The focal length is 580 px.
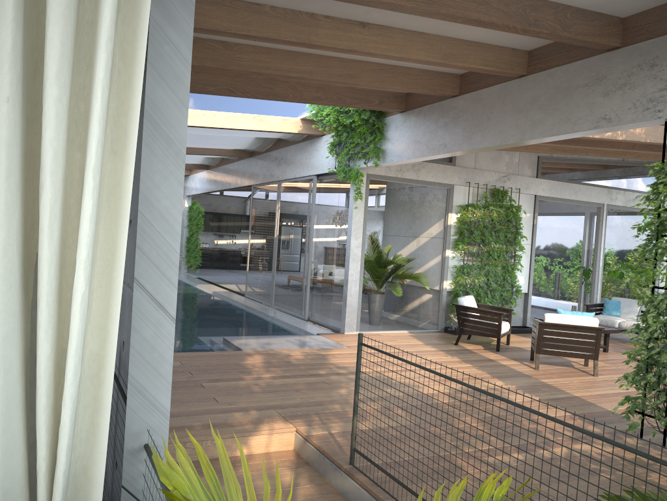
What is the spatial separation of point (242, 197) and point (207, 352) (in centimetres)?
1748

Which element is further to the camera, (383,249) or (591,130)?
(383,249)

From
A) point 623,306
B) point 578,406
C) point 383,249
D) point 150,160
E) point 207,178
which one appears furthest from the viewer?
point 207,178

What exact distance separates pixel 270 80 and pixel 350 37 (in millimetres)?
2311

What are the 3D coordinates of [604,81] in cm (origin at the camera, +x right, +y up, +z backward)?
(246, 153, -525)

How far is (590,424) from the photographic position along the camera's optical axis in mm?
5331

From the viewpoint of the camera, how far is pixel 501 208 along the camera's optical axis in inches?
420

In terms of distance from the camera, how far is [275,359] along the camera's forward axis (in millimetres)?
7169

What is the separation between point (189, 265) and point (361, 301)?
39.1 feet

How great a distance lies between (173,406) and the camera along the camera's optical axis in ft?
16.5

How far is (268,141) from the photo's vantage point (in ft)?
42.0

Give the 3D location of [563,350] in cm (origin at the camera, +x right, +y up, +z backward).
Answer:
(303, -132, -761)

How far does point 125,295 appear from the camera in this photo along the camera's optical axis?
3.02 metres

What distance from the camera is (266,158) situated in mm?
13266

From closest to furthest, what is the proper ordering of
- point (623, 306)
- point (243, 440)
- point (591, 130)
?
point (243, 440), point (591, 130), point (623, 306)

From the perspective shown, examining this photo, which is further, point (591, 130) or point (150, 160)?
point (591, 130)

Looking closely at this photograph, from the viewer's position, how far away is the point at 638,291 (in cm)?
492

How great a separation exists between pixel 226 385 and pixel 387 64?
13.1ft

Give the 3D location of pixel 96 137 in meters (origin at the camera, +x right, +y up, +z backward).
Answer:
(-0.65, 0.31, -1.59)

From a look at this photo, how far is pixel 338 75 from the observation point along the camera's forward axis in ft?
21.0

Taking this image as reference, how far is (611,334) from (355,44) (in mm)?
9010

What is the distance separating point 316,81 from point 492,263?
18.6ft
